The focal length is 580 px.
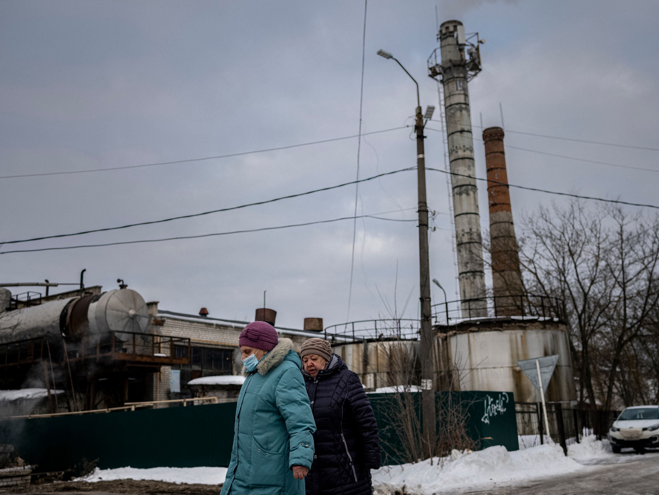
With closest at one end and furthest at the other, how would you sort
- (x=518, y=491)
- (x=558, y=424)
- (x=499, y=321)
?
(x=518, y=491) < (x=558, y=424) < (x=499, y=321)

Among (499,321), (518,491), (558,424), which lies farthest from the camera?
(499,321)

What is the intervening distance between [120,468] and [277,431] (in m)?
13.9

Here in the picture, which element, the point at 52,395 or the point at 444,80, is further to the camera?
the point at 444,80

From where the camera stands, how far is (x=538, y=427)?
1737cm

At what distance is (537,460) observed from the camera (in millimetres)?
13005

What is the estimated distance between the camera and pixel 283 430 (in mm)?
3806

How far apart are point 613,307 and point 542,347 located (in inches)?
345

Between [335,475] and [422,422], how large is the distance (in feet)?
30.3

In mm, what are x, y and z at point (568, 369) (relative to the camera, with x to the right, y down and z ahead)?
(9172, 4681, 21891)

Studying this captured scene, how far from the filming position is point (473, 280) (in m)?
30.7

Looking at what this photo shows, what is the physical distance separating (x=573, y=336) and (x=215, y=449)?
21155 millimetres

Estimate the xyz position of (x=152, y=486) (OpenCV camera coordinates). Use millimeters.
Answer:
(-3750, 5058, 12369)

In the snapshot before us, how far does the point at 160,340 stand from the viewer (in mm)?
25343

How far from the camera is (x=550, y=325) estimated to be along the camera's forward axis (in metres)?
21.6

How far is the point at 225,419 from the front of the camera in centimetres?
1360

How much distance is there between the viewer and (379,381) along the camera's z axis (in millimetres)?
23033

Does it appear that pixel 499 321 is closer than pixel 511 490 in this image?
No

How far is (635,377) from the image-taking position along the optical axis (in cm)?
3378

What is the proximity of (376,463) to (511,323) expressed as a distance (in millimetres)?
17733

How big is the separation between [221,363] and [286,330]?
6701 millimetres

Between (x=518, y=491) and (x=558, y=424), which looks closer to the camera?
(x=518, y=491)

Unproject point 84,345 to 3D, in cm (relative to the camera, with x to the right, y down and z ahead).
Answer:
(-910, 365, 2176)
